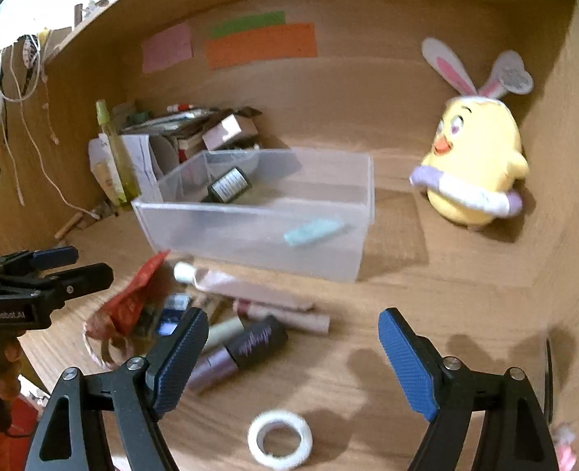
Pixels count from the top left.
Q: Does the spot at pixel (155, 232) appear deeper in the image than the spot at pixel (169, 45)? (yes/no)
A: No
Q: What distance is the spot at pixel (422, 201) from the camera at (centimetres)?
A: It's about 34.8 centimetres away.
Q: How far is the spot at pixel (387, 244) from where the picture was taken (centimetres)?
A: Its depth is about 27.8 centimetres.
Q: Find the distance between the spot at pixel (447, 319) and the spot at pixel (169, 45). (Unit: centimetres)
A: About 63.8 centimetres, straight-line.
